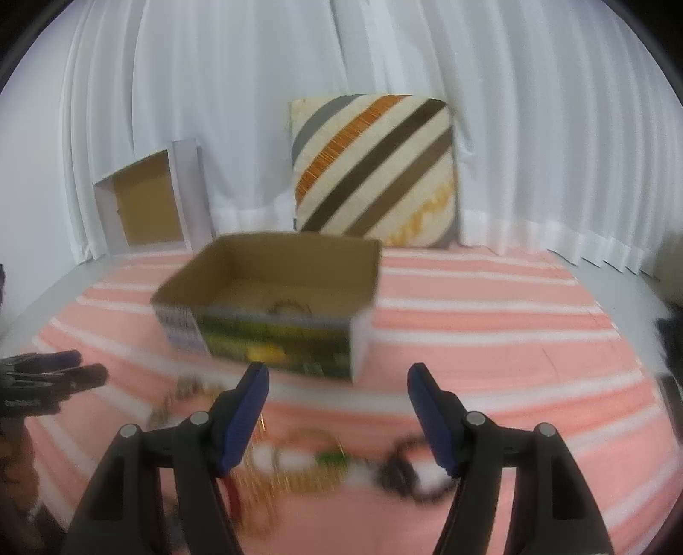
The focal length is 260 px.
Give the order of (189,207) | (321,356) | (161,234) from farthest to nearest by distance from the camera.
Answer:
(161,234), (189,207), (321,356)

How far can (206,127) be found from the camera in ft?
1.764

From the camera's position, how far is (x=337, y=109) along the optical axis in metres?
0.486

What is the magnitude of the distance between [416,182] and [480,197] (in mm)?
168

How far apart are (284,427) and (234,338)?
11.0 cm

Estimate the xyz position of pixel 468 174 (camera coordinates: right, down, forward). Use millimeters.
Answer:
(300, -275, 504)

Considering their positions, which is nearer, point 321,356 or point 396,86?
point 321,356

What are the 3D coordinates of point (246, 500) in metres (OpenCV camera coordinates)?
(-0.075, 0.169, 0.155)

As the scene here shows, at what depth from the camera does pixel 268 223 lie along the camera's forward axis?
2.107 ft

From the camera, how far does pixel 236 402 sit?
0.269ft

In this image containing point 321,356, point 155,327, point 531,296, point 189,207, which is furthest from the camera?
point 189,207

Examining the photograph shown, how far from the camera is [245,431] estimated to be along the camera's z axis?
3.14 inches

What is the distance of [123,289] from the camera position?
18.85 inches

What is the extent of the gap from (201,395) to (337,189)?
1.529 ft

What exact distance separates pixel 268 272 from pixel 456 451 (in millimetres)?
424

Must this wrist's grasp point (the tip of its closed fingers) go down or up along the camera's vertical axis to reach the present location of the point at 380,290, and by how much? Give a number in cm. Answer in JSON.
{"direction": "up", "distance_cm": 4.4}

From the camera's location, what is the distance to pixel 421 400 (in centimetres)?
9.5

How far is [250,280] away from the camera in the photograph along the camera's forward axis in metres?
0.463

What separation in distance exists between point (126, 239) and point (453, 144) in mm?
1120

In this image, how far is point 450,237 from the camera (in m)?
0.559

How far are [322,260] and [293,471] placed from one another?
305 millimetres

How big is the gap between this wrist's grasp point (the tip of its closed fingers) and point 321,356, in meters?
0.127

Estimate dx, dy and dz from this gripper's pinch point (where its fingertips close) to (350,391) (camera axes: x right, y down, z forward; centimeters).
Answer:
(1.3, 6.4, 13.2)

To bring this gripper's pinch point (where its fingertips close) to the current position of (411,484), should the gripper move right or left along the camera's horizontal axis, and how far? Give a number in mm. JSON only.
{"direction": "right", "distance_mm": 59}

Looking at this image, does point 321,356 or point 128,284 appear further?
point 128,284

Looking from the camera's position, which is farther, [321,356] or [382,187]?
[382,187]

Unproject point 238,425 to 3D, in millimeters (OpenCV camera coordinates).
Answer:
(-33, 44, 76)
